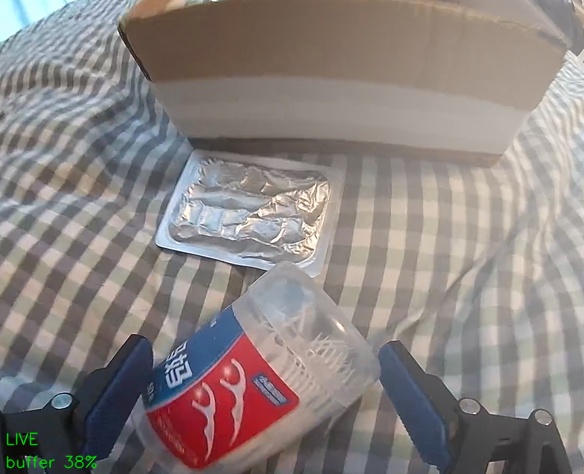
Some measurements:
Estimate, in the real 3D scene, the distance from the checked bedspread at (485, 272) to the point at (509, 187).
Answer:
Approximately 6.7 cm.
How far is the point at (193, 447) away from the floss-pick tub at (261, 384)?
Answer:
Approximately 3.6 cm.
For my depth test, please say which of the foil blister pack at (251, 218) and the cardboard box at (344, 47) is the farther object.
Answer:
The foil blister pack.
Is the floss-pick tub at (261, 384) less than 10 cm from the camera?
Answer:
Yes.
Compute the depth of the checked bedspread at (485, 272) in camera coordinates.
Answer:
Approximately 13.6 cm.
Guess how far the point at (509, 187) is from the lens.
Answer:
Approximately 15.7 cm.
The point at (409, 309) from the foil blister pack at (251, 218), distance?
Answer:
Approximately 9.2 cm.
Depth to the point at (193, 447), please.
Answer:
Approximately 8.1 cm.
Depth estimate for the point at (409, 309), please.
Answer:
Approximately 13.6 cm.
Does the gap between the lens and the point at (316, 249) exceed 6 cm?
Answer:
Yes.
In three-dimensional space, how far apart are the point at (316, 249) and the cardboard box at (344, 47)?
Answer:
Approximately 9.4 cm.
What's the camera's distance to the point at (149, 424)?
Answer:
Approximately 8.8 cm.
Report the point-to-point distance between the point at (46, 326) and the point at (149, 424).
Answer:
Approximately 7.1 cm.
